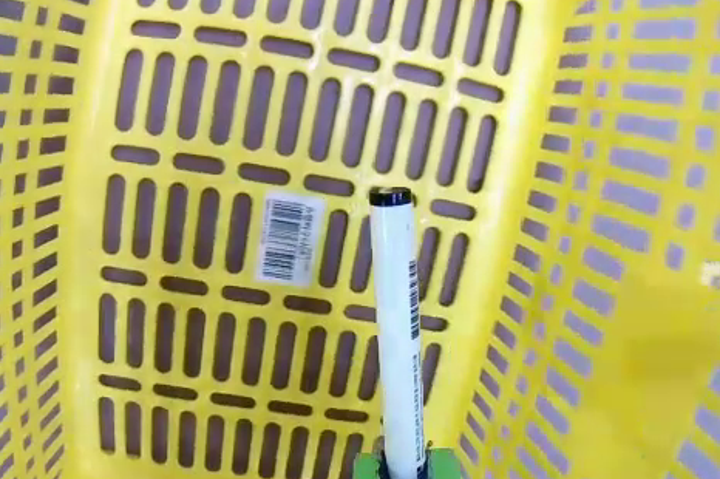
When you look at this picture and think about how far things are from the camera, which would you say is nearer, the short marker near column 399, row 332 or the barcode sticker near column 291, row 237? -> It's the short marker.
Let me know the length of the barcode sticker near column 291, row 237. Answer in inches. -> It's about 1.5 in long.
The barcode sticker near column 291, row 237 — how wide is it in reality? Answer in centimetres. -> Looks like 2.4 cm.
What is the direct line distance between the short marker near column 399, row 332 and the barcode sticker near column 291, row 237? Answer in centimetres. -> Best guess: 12.3 cm.
